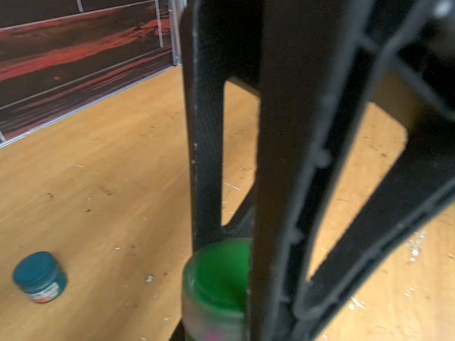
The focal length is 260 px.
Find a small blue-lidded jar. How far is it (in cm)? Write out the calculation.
Pixel: (40, 278)
Edges: (24, 258), (57, 296)
Span in pixels = √((57 − 24)² + (296 − 258)²) = 50 px
Physical span ≈ 4.3 cm
Distance = focal length × physical span ÷ span in pixels = 260 × 4.3 ÷ 50 = 22.4 cm
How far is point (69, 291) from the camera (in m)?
0.253
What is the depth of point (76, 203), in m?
0.340
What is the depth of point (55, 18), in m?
0.474
